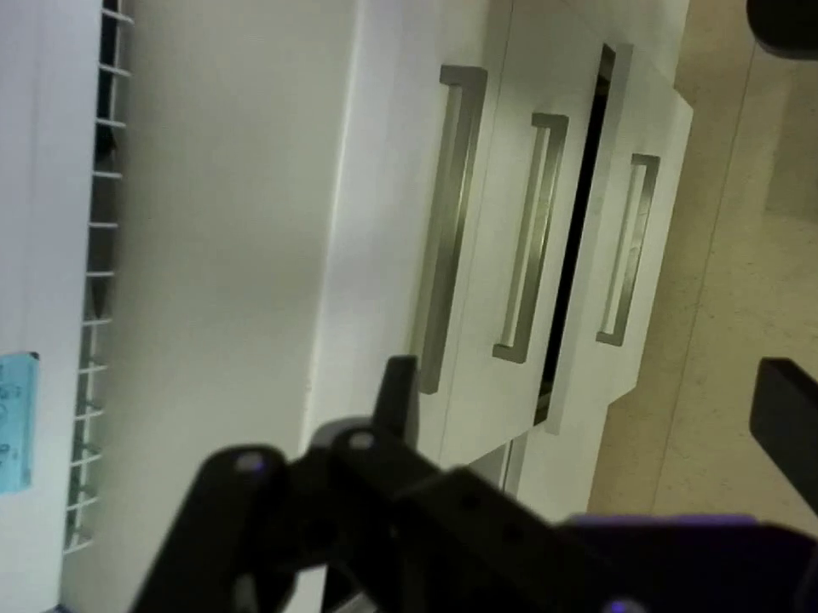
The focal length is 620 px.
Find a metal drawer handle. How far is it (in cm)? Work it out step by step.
Pixel: (463, 77)
Opposite edges: (432, 392), (464, 66)
Span in the image = sqrt((464 - 432)**2 + (392 - 66)**2) = 328 px
Actual span ~ 23.4 cm
Depth = focal length * actual span / span in the image = 620 * 23.4 / 328 = 44.2 cm
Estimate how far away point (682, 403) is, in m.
1.17
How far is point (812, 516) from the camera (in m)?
1.07
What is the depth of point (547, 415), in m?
0.81
